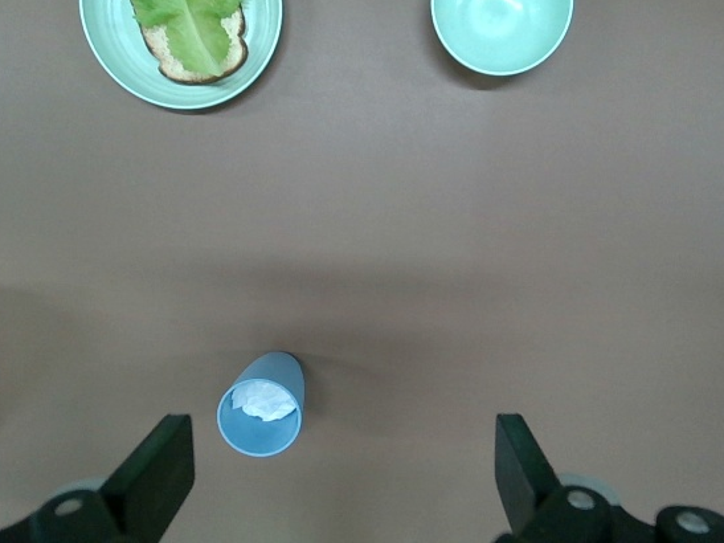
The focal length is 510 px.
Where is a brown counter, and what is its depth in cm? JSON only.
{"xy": [547, 252], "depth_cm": 56.7}
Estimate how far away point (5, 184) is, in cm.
54.5
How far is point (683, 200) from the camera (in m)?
0.562
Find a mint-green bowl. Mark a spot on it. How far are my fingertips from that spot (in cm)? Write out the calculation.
Where the fingertips would meet: pixel (346, 424), depth: about 16.4 cm
Mint-green bowl: pixel (502, 0), depth: about 51.7 cm
Forward = object depth - fingertip depth = 51.7 - 16.4 = 35.3 cm
Right of the fingertips: about 13.6 cm
Down from the fingertips: about -29.5 cm
Total distance = sqrt(forward^2 + right^2 + down^2) = sqrt(35.3^2 + 13.6^2 + (-29.5)^2) = 48.0 cm
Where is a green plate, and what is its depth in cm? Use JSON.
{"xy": [101, 13], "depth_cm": 50.7}
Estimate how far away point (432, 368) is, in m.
0.585
